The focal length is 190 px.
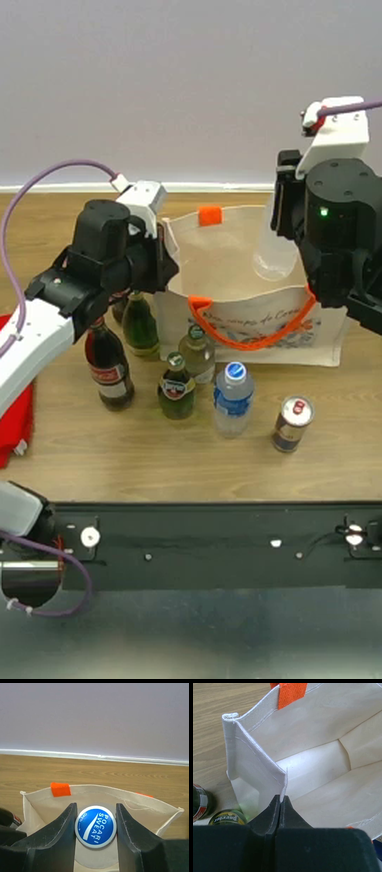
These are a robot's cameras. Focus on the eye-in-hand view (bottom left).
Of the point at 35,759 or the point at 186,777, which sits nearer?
the point at 186,777

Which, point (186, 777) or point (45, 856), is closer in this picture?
point (45, 856)

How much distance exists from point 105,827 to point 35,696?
582 millimetres

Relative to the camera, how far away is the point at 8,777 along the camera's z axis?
28.39 inches

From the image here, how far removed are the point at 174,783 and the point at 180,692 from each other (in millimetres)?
317

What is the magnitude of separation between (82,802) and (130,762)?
0.373 m

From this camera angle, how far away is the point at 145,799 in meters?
0.371

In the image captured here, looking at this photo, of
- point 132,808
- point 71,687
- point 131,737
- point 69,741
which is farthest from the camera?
point 69,741

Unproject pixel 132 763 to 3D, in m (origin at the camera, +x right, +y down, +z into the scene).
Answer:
(0.153, -0.057, 0.744)

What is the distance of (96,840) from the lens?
0.121m

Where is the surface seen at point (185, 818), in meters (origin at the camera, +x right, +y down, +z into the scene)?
(0.307, 0.138, 0.602)

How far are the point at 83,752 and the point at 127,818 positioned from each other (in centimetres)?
68.5

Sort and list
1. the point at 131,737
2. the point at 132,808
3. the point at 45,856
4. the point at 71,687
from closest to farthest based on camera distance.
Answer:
1. the point at 45,856
2. the point at 132,808
3. the point at 71,687
4. the point at 131,737

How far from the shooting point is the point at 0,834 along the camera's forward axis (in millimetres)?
309

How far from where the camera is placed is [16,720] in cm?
67.9

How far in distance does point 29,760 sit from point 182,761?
62.4cm

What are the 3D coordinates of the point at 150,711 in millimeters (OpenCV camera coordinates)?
(179, -210, 586)

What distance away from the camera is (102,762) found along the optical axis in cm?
75.1

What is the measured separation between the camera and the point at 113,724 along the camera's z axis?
0.645 meters

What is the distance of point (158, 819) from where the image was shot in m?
0.392

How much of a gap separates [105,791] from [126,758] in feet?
1.292

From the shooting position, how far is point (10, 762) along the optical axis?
0.765m
